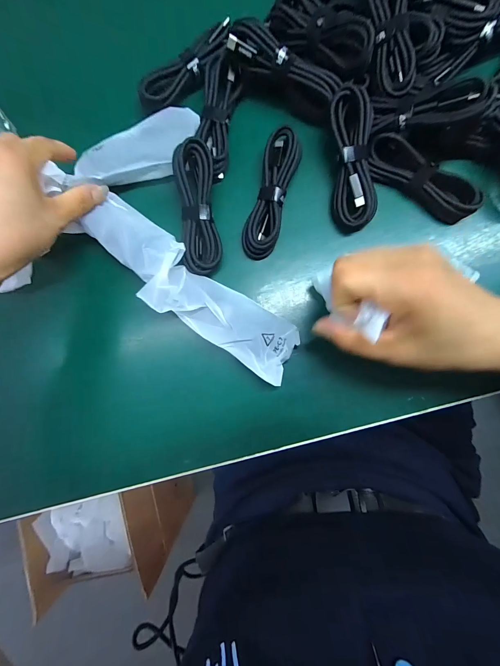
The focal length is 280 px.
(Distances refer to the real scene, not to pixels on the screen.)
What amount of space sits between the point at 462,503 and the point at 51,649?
0.849 metres

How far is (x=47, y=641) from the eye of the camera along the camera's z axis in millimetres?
584

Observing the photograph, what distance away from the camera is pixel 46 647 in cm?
57.9

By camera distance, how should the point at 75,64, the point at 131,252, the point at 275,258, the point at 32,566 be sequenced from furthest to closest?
the point at 32,566 > the point at 75,64 > the point at 275,258 > the point at 131,252

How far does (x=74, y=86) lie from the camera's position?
483 mm

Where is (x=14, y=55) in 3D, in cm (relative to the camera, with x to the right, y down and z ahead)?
(-35.4, -41.8, 42.0)

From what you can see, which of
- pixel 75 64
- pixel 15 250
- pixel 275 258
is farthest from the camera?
pixel 75 64

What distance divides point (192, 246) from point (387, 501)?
0.306 m

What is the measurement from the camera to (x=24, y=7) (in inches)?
16.48

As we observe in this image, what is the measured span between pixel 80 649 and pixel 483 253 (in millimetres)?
1029

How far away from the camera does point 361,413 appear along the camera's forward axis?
247 mm

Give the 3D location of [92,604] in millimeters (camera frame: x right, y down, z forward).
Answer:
(-372, 641, 658)

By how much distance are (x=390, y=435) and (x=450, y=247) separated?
0.208 meters

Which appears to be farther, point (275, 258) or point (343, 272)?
point (275, 258)

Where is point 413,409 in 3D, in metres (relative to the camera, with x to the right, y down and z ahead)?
(0.143, 0.067, 0.243)

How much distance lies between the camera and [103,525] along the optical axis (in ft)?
2.055

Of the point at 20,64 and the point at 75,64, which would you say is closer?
the point at 20,64

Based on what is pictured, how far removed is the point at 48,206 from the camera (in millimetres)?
213

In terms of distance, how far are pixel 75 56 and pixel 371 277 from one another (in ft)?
2.147

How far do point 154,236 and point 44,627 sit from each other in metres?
0.863

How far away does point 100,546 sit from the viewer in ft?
2.116

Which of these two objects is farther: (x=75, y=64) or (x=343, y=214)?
(x=75, y=64)

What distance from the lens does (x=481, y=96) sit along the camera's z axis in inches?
7.96
